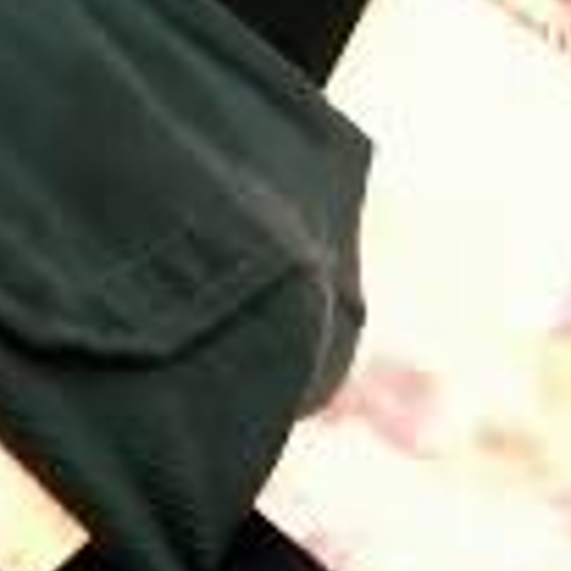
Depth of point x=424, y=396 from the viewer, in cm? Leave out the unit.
47.3

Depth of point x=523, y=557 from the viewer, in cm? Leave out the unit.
47.3

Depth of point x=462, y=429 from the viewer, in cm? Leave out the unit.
47.4

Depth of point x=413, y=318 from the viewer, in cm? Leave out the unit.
47.4

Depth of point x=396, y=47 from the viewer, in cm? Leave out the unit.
48.3

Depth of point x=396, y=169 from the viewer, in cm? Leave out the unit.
47.8

